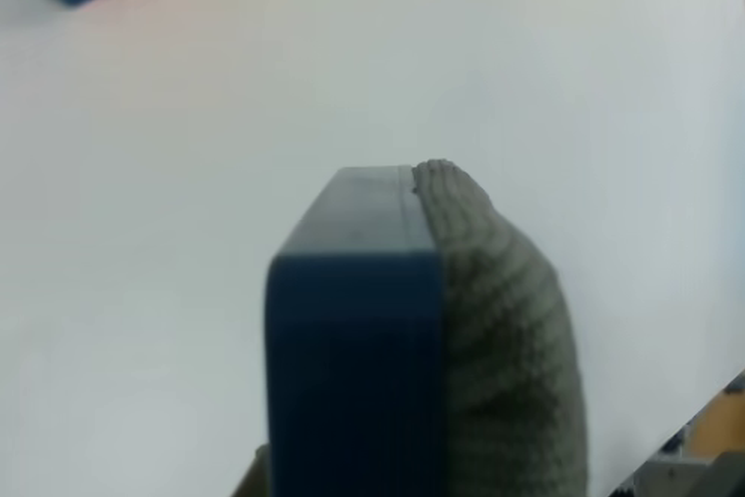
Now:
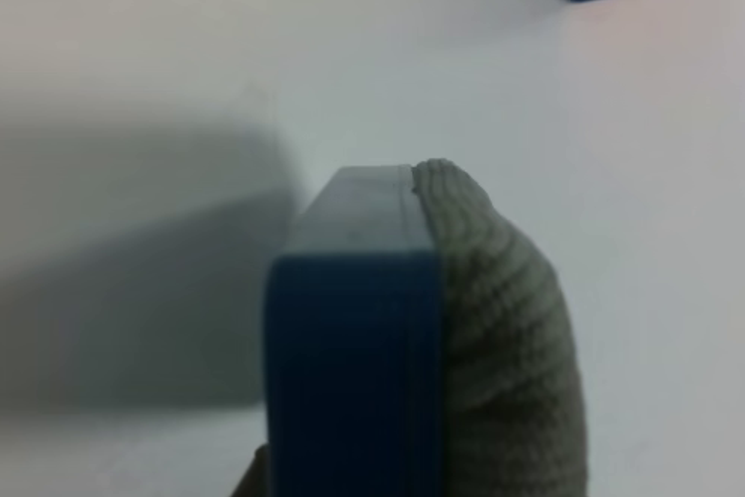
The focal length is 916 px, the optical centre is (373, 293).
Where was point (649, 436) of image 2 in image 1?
[199, 373]
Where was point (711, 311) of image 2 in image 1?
[253, 272]
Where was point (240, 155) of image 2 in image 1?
out of view
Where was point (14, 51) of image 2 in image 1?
out of view
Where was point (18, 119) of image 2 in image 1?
out of view
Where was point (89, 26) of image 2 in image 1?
out of view
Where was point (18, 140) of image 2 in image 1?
out of view
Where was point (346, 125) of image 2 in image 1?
out of view
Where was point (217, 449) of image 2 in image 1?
out of view
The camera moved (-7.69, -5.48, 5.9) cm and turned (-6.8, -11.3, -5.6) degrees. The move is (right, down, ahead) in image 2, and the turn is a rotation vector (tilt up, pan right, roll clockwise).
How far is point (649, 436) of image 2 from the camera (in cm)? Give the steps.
Same point in image 1: (199, 373)
Lens distortion: small
Corrected for the turn = (199, 373) rotated by (6.8, 11.3, 5.6) degrees = (380, 255)
Disparity in x = 380 - 649 = -269 px
Pixels from centre = 380 - 373 = 7 px
Depth = (focal length * move right - pixels from centre * move ahead) / disparity = (916 * (-7.69) - 7 * 5.9) / (-269) = (-7044.04 - 41.3) / (-269) = -7085.34 / (-269) = 26.3 cm
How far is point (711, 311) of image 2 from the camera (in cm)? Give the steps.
Same point in image 1: (253, 272)
Lens distortion: small
Corrected for the turn = (253, 272) rotated by (6.8, 11.3, 5.6) degrees = (442, 160)
Disparity in x = 442 - 711 = -269 px
Pixels from centre = 442 - 373 = 69 px
Depth = (focal length * move right - pixels from centre * move ahead) / disparity = (916 * (-7.69) - 69 * 5.9) / (-269) = (-7044.04 - 407.1) / (-269) = -7451.14 / (-269) = 27.7 cm
